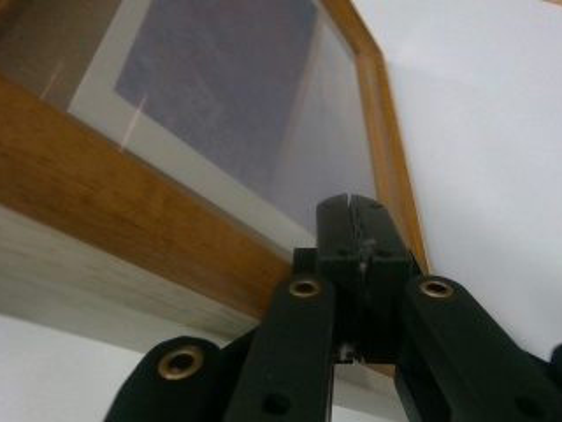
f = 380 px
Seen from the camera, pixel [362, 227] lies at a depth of 8.8 cm.
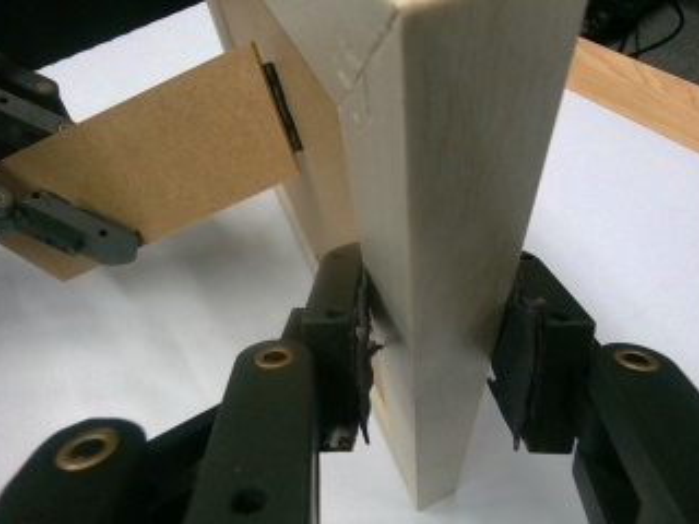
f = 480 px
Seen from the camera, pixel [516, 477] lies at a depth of 19.4 cm.
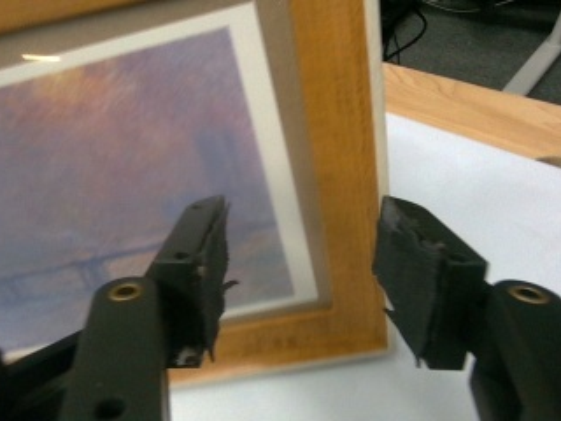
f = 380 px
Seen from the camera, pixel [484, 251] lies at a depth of 23.0 cm.
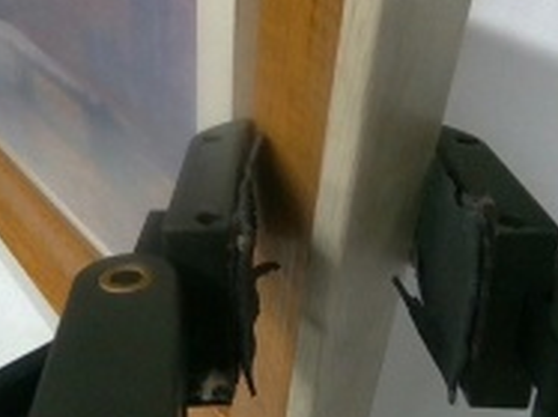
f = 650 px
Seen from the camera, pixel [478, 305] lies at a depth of 7.7 cm.
